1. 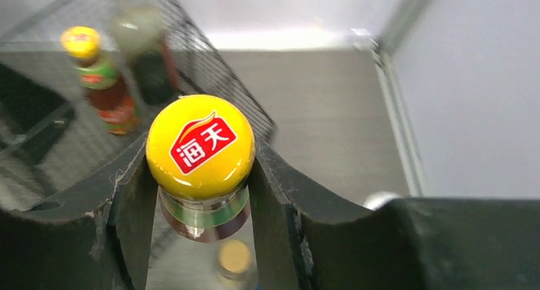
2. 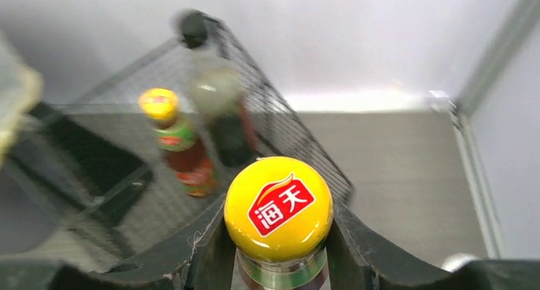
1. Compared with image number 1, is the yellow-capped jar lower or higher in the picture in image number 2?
lower
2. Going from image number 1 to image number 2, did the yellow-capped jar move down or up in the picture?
down
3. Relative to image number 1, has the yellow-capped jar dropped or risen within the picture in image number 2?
dropped
